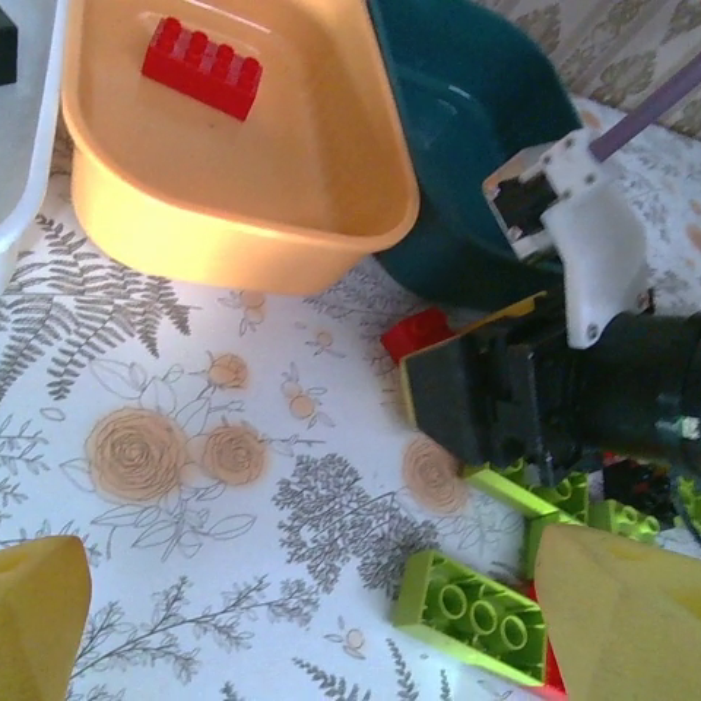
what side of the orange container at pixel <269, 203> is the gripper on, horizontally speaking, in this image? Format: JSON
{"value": "right"}
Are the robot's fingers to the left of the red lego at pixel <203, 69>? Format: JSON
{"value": false}
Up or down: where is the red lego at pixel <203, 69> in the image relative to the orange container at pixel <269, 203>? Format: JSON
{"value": "up"}
